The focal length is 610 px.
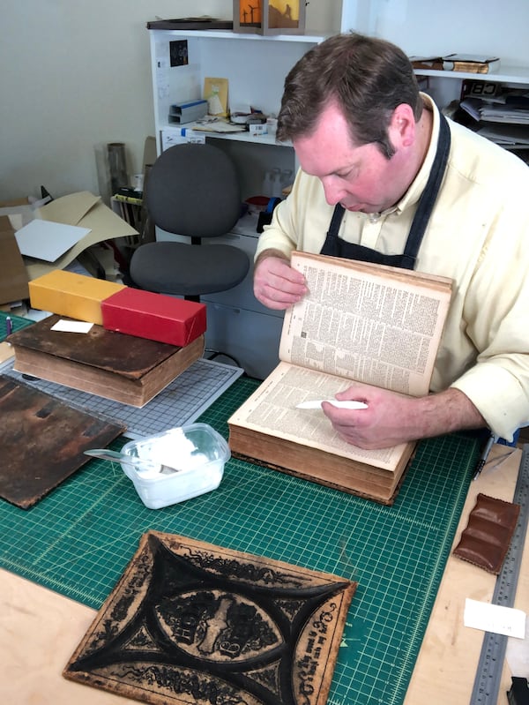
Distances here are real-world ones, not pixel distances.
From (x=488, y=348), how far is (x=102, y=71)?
2.93 meters

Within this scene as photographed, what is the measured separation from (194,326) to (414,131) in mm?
597

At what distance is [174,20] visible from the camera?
2.67 meters

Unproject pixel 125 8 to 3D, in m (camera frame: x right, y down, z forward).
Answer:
(-0.70, -1.75, 3.11)

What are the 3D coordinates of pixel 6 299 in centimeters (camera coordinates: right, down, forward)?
(-96, -20, 228)

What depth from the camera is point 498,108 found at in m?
2.22

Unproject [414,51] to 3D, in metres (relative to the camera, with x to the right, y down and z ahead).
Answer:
(0.62, -1.23, 2.51)

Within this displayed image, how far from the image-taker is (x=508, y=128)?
7.44 feet

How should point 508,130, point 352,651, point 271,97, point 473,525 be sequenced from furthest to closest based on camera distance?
point 271,97
point 508,130
point 473,525
point 352,651

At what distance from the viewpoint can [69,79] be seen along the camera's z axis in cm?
333

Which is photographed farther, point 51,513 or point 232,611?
point 51,513

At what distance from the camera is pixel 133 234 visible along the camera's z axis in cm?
274

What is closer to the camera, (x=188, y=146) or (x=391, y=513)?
(x=391, y=513)

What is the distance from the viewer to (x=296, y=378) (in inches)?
48.7

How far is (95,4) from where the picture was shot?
10.3ft

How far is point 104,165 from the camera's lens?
138 inches

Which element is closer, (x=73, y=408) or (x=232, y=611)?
(x=232, y=611)

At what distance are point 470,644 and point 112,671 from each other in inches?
19.2

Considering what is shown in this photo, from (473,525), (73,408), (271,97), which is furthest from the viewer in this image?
(271,97)

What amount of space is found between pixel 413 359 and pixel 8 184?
308 cm

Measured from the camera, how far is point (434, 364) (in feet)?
3.82

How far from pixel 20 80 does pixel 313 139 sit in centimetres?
283

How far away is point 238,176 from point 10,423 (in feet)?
6.44
